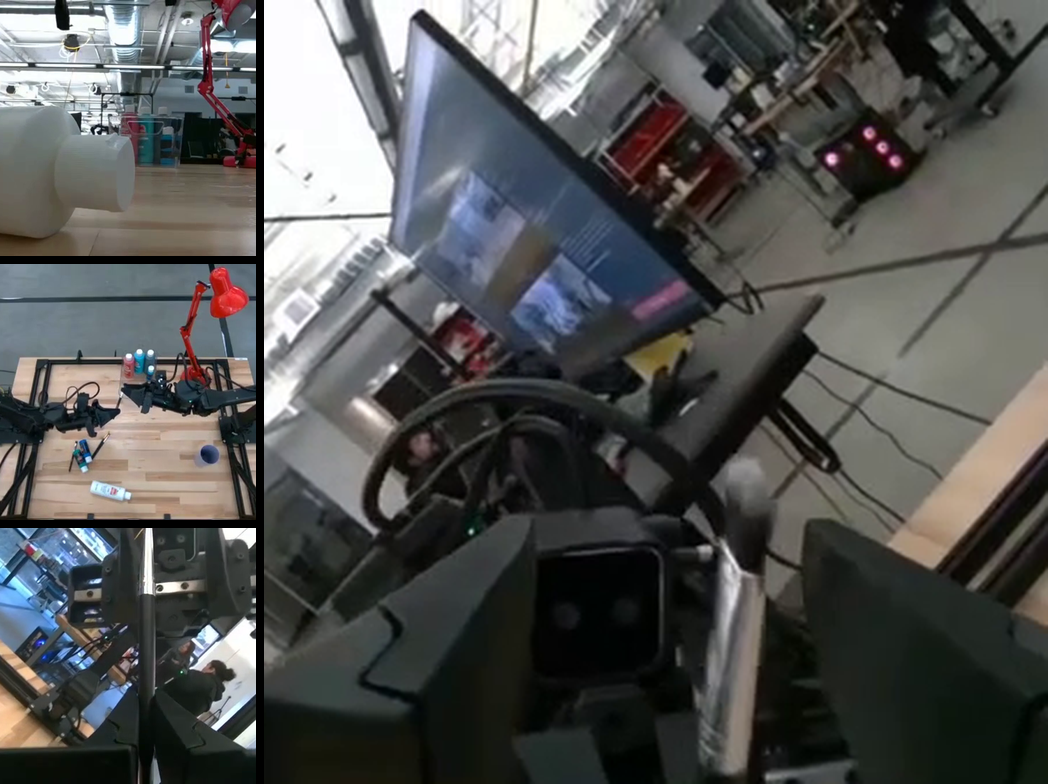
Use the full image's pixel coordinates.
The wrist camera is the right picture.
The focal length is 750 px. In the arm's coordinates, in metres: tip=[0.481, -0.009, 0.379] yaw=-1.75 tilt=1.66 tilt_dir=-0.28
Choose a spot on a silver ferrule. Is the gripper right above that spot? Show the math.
Silver ferrule: at (727, 625)
Where the gripper would land: (726, 596)
Error right in the image ≈ -0.003 m
Error up in the image ≈ -0.001 m
Image right, in the arm's axes = (cos(yaw), sin(yaw)) = (cos(-1.75), sin(-1.75)) = (-0.178, -0.984)
Image up, in the arm's axes = (-sin(yaw), cos(yaw)) = (0.984, -0.178)
Move = error right × image right + error up × image up = -0.003 × (-0.178, -0.984) + (-0.001) × (0.984, -0.178) = (0.000, 0.003) m
New position = tip + move = (0.481, -0.009) + (0.000, 0.003) = (0.481, -0.006) m
Distance to move = √(0.000² + 0.003²) = 0.003 m
Lined up (within 0.02 m)? 0.003 < 0.02, so yes
